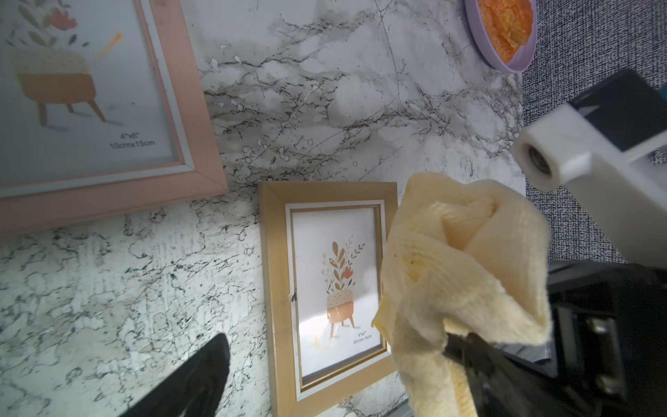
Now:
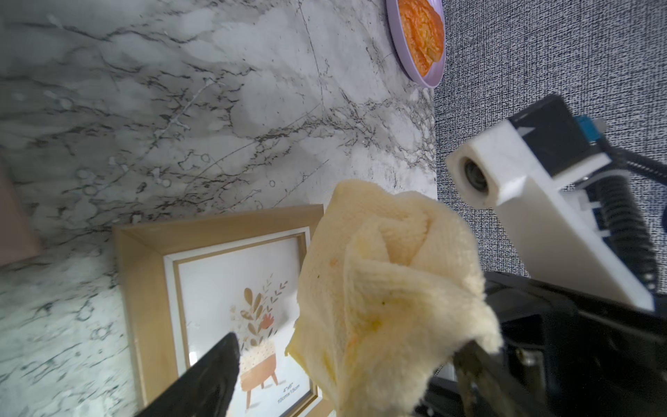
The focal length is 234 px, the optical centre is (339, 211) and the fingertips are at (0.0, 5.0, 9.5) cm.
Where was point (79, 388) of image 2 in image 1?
[237, 283]
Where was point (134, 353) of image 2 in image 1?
[265, 270]
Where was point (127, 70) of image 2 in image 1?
[269, 84]
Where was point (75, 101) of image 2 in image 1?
[244, 106]
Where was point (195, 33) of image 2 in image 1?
[307, 54]
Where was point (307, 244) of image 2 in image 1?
[382, 217]
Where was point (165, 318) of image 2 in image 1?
[284, 250]
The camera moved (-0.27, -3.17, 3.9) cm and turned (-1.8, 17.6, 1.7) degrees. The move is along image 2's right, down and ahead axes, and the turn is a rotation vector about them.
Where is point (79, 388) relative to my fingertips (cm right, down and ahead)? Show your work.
Same point in image 1: (237, 283)
Lens distortion: small
Without the rotation = (237, 283) rotated by (1.8, -17.6, -1.7) degrees = (139, 294)
Shift in y = 294 - 388 = -94 px
Pixels from centre = 294 - 211 = 83 px
Depth = (focal length · move down - pixels from centre · move ahead) / shift = (234 · (-3.17) - 83 · 3.9) / (-94) = (-741.78 - 323.7) / (-94) = -1065.48 / (-94) = 11.3 cm
Right of the camera ≈ -12.6 cm
Down from the camera ≈ 8.0 cm
From the fingertips = (right, down, depth) - fingertips = (-12.6, 8.0, 11.3) - (0.0, 5.0, 9.5) = (-12.6, 3.0, 1.8) cm
If I closed now, would that point be between the fingertips? no
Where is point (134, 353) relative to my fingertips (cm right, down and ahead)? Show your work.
Same point in image 1: (265, 270)
Lens distortion: small
Without the rotation = (265, 270) rotated by (1.8, -17.6, -1.7) degrees = (177, 275)
Shift in y = 275 - 353 = -78 px
Pixels from centre = 275 - 211 = 64 px
Depth = (focal length · move down - pixels from centre · move ahead) / shift = (234 · (-3.17) - 64 · 3.9) / (-78) = (-741.78 - 249.6) / (-78) = -991.38 / (-78) = 12.7 cm
Right of the camera ≈ -11.2 cm
Down from the camera ≈ 7.2 cm
From the fingertips = (right, down, depth) - fingertips = (-11.2, 7.2, 12.7) - (0.0, 5.0, 9.5) = (-11.2, 2.2, 3.2) cm
If I closed now, would that point be between the fingertips? no
